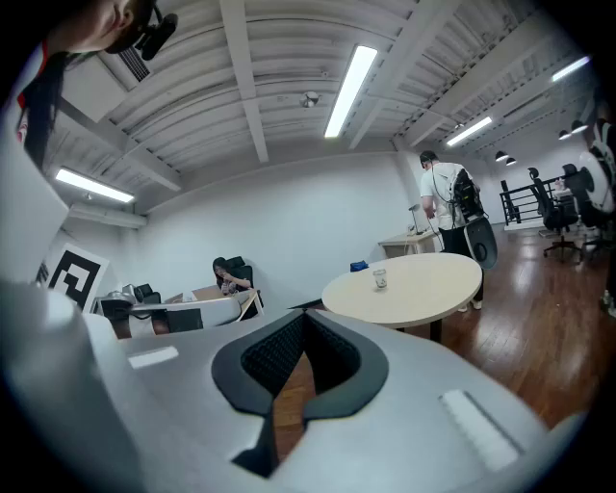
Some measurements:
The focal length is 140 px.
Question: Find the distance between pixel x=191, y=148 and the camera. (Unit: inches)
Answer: Depth: 60.4 in.

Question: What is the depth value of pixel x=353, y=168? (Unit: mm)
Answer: Around 2407 mm.

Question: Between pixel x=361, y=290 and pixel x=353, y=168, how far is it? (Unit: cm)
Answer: Around 235.8 cm, point to point.

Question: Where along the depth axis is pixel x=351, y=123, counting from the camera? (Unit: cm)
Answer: 195.2 cm from the camera.

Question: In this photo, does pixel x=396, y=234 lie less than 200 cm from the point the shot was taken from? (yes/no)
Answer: no

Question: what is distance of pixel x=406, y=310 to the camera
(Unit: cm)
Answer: Depth: 45.7 cm.

